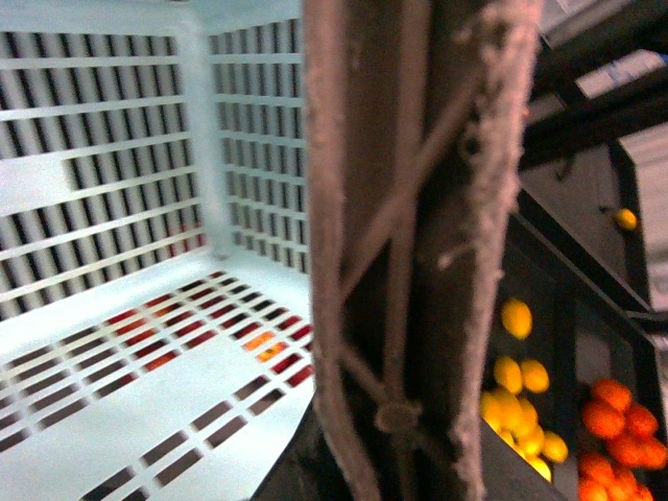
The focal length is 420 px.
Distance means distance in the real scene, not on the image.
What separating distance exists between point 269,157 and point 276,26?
0.09 meters

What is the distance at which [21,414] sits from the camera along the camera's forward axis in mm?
235

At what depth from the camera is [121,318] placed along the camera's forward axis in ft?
1.03

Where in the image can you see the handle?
(418,209)

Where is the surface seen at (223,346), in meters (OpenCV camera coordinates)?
(-0.076, 0.063, 0.288)

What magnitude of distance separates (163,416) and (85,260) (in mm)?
131

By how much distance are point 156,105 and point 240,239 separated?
0.395 feet

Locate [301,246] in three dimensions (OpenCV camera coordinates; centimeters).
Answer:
(-2.5, -0.7, 31.8)

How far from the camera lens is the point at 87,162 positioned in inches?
10.90

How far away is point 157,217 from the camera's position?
32.4cm

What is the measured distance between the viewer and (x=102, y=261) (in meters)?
0.30

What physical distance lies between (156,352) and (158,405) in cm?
4.6

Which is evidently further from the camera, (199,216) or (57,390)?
(199,216)

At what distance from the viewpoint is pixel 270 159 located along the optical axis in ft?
1.02

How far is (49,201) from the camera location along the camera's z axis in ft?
0.88

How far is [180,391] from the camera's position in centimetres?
25.5
